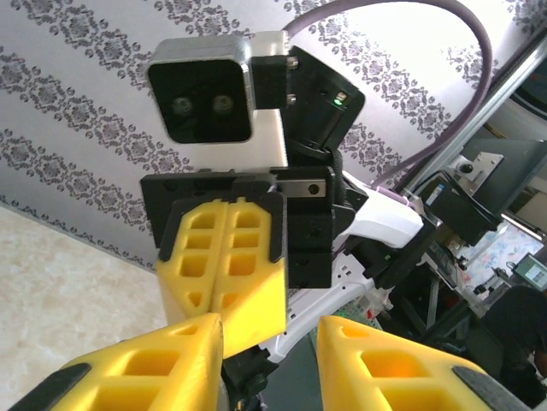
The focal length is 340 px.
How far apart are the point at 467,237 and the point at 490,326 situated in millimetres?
2554

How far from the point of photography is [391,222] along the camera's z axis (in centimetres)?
41.7

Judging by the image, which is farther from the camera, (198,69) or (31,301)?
(31,301)

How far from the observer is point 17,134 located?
62.4 centimetres

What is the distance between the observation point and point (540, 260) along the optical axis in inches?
121.81

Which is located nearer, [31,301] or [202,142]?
[202,142]

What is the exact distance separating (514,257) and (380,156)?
3.771 m

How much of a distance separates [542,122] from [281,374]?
441.2 cm

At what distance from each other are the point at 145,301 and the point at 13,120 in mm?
415

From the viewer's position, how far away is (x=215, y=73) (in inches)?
5.38

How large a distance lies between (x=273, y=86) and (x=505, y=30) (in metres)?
0.770

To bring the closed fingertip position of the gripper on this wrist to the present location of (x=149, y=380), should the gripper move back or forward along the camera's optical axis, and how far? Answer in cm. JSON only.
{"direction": "back", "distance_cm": 3.4}

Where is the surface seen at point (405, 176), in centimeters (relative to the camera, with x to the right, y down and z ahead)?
(32.3, -7.4, 78.5)

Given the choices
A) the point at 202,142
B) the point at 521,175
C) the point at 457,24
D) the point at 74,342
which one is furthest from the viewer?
the point at 457,24

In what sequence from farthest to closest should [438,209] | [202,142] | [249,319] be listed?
1. [438,209]
2. [202,142]
3. [249,319]

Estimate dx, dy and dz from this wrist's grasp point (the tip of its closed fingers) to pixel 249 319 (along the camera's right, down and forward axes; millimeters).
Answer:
(-7, 6, 26)

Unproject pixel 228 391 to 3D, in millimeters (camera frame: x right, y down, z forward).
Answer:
(-60, 281, 512)

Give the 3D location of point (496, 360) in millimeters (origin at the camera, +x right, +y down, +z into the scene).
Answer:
(1656, 1105, 2410)

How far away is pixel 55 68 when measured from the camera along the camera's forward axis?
0.586 meters

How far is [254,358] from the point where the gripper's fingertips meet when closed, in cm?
43.9

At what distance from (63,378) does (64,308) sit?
55.6 centimetres

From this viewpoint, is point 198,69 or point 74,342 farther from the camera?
point 74,342

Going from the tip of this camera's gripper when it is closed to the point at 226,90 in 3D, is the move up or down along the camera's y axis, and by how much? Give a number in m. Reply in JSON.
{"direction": "up", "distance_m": 0.084}

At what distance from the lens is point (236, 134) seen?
0.525ft

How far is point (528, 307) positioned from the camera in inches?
98.38

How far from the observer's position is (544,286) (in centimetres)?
291.9

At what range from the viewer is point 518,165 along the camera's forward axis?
0.641 meters
